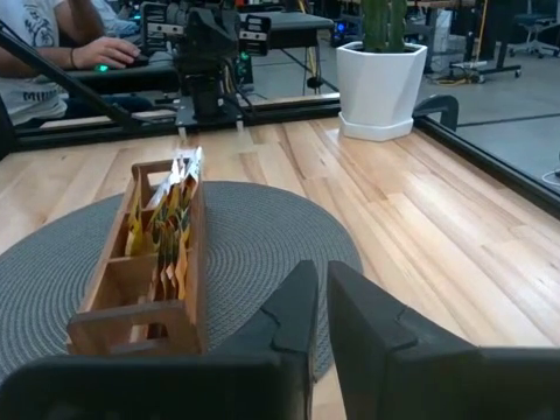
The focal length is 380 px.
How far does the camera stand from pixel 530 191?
17.34 inches

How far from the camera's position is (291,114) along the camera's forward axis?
0.744 meters

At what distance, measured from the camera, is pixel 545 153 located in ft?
8.460

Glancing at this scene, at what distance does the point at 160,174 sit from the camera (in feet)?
1.420

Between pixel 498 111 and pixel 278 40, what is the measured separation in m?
3.203

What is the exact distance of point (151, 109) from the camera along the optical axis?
88.6cm

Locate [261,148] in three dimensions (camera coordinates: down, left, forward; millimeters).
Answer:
(-101, 29, 627)

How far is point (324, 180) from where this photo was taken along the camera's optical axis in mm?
515

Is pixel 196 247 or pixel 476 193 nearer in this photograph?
pixel 196 247

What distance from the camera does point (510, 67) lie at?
4587 mm

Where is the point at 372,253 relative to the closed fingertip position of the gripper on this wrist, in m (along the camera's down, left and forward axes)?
(0.024, -0.079, 0.261)

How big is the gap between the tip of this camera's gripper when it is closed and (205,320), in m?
0.220

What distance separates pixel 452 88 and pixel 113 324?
4.705 meters

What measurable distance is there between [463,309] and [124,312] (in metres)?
0.254

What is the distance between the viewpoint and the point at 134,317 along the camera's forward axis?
22.7 cm

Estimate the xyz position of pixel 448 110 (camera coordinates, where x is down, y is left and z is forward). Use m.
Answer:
(-0.183, -0.310, 0.686)

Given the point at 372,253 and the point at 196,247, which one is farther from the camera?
the point at 372,253

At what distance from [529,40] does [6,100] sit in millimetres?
6742

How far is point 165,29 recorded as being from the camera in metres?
0.503

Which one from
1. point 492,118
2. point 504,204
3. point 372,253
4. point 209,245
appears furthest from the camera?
point 492,118

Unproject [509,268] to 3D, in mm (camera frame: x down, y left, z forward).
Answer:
(54, -211, 340)

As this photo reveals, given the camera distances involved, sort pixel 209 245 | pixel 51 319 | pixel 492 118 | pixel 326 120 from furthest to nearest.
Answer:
1. pixel 492 118
2. pixel 326 120
3. pixel 209 245
4. pixel 51 319

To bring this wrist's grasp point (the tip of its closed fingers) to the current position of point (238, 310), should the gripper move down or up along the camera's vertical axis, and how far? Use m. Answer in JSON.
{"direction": "down", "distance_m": 0.064}

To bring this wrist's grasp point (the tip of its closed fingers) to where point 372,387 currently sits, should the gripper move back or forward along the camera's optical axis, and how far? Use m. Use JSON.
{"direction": "back", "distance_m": 0.039}

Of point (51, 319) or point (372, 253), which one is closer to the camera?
point (51, 319)

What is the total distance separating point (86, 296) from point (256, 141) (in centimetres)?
44.4

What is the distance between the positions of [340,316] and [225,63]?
2.197 feet
